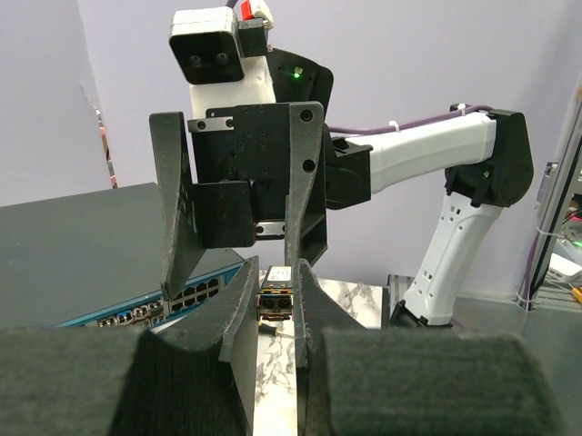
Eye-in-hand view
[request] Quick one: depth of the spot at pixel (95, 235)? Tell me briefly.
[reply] Somewhere near 0.429 metres.
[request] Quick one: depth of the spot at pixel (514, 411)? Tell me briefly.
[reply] Somewhere near 0.030 metres.
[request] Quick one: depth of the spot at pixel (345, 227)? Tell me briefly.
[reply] Somewhere near 0.871 metres.
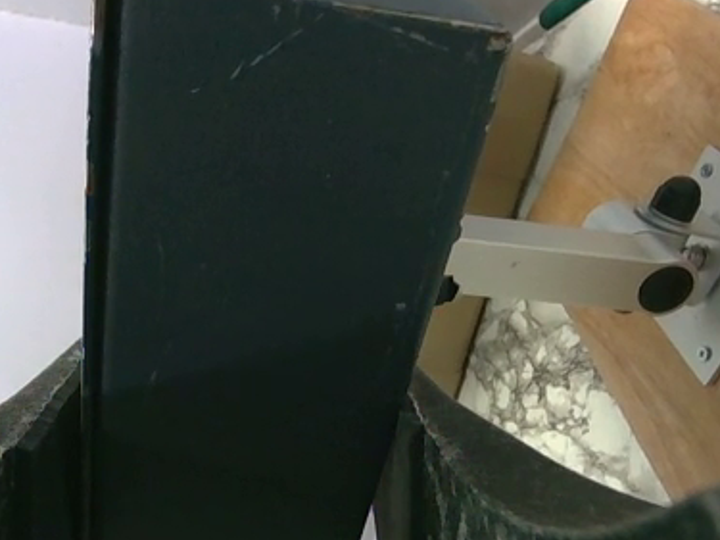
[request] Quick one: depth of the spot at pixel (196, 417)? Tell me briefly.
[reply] Somewhere near 0.101 metres.
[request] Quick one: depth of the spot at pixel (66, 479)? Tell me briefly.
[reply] Somewhere near 0.108 metres.
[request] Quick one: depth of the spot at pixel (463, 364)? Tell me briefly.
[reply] Somewhere near 0.764 metres.
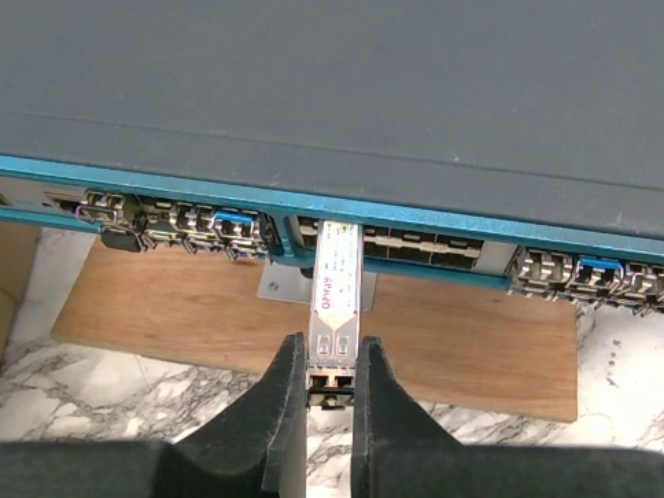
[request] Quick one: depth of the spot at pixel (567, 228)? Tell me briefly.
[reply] Somewhere near 0.147 metres.
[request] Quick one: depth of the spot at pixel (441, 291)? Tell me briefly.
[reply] Somewhere near 0.456 metres.
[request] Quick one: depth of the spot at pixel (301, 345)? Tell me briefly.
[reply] Somewhere near 0.135 metres.
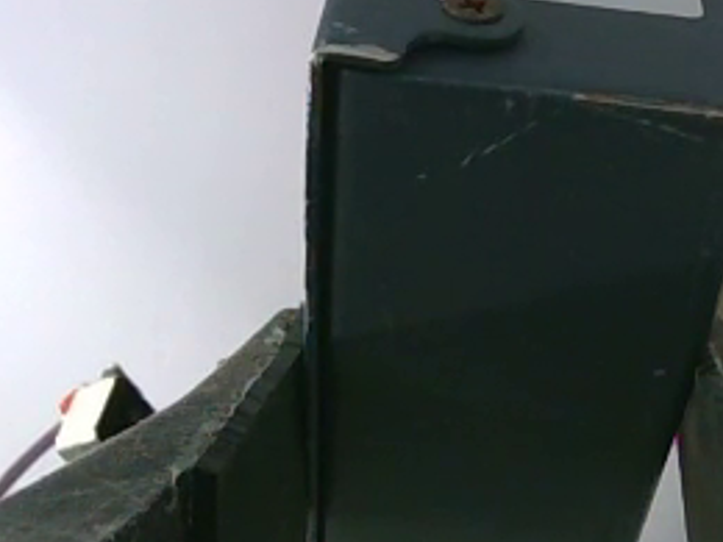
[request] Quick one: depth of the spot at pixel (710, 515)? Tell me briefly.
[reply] Somewhere near 0.107 metres.
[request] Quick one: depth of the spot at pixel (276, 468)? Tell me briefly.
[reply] Somewhere near 0.114 metres.
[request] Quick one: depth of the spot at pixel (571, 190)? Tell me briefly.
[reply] Somewhere near 0.104 metres.
